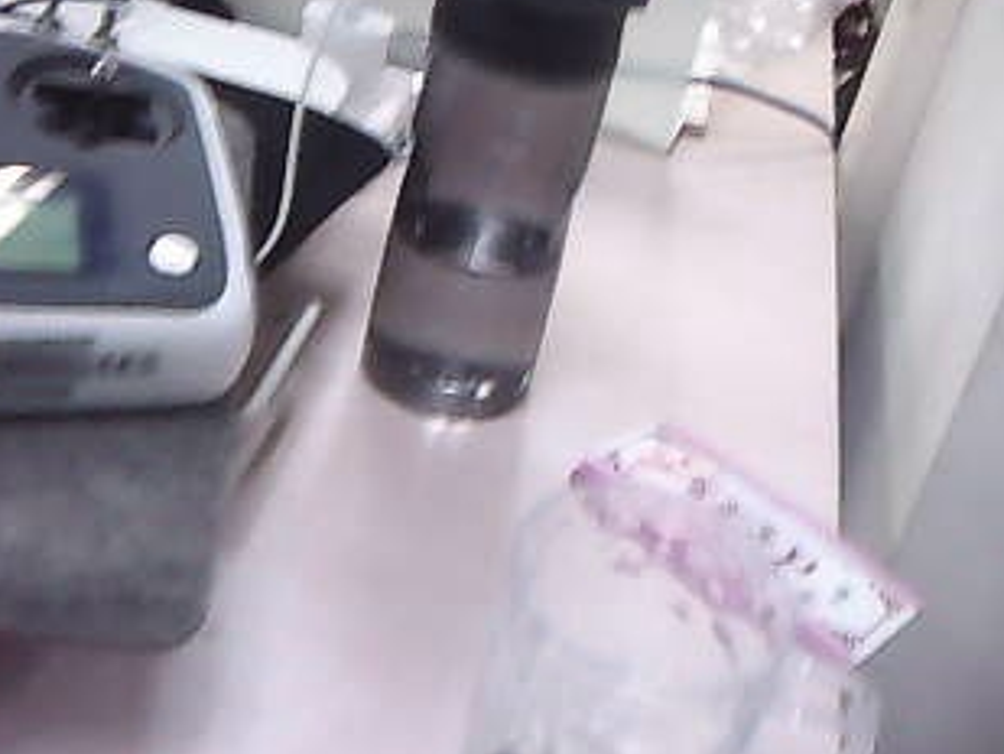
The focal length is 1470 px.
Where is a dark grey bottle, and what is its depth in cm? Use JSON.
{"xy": [534, 1], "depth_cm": 51.1}
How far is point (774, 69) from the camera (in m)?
1.06
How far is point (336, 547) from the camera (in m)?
0.50
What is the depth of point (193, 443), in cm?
42.9
